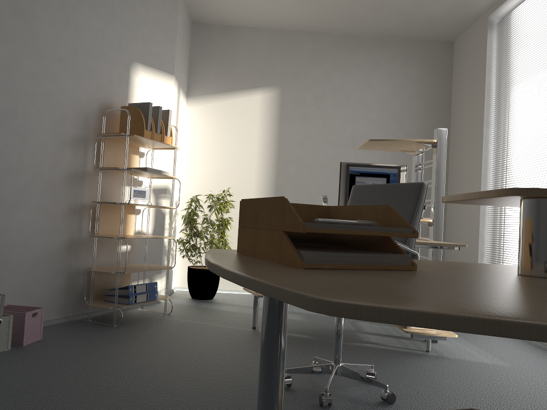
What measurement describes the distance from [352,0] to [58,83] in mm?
2833

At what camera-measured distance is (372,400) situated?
2205 millimetres

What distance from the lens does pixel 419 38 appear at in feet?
17.7

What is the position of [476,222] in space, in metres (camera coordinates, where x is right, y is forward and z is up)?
(1.98, 4.63, -0.17)

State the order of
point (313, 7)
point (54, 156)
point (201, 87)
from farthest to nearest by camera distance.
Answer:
point (201, 87) → point (313, 7) → point (54, 156)

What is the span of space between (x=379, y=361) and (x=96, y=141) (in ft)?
8.29

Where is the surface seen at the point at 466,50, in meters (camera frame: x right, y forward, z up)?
(2.07, 5.08, 1.65)

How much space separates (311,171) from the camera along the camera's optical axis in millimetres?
5314

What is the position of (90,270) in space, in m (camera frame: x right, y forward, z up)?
(-1.32, 3.42, -0.47)

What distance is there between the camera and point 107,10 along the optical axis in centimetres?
370

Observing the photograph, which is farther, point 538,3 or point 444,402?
point 538,3

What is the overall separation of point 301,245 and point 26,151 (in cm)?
276

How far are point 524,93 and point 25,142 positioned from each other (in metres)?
3.92

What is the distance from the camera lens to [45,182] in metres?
3.24

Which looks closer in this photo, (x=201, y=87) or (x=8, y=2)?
(x=8, y=2)

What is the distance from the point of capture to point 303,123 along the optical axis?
5332 millimetres

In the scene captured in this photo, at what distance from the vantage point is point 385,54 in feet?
17.7

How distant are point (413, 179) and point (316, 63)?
6.87 ft

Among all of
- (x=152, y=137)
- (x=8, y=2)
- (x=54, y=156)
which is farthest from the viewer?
(x=152, y=137)

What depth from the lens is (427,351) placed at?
315 cm

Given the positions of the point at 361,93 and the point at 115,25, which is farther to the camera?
the point at 361,93

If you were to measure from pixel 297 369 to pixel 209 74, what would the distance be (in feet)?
12.6

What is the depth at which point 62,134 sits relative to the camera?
3354 mm
